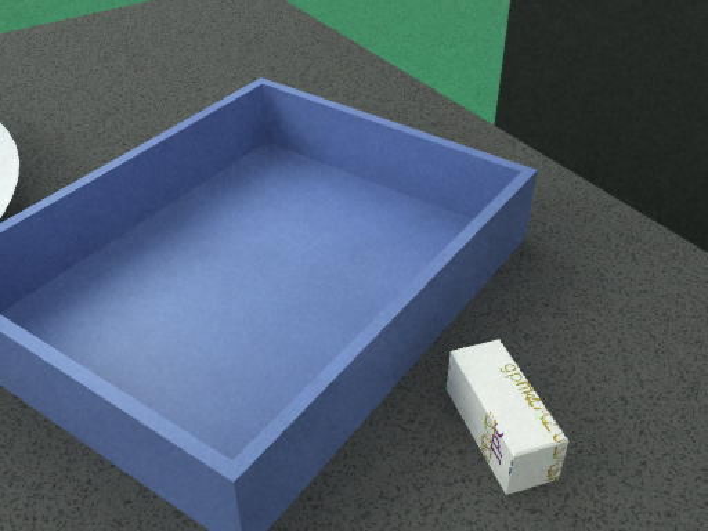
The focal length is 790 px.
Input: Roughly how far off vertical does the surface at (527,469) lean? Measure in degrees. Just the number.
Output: 0
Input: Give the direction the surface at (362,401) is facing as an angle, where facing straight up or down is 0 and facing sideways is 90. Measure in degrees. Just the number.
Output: 90
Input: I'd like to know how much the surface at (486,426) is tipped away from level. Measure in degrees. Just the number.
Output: 89
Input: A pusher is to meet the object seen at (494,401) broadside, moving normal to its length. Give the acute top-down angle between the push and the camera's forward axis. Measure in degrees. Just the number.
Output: 71
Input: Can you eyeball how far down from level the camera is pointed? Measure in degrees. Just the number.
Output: 39
